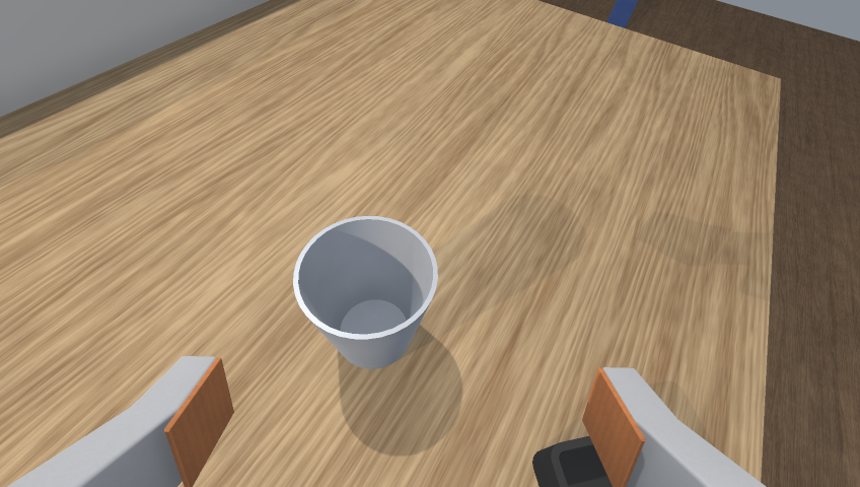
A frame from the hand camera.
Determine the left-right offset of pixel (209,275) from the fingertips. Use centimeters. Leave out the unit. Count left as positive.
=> 18.8
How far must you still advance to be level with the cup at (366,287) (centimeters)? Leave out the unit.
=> 18.4
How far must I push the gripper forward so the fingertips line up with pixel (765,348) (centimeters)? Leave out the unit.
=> 17.4
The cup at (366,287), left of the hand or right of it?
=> left
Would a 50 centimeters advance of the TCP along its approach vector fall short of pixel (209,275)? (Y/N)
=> N
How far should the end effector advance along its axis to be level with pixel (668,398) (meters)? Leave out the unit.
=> 0.133
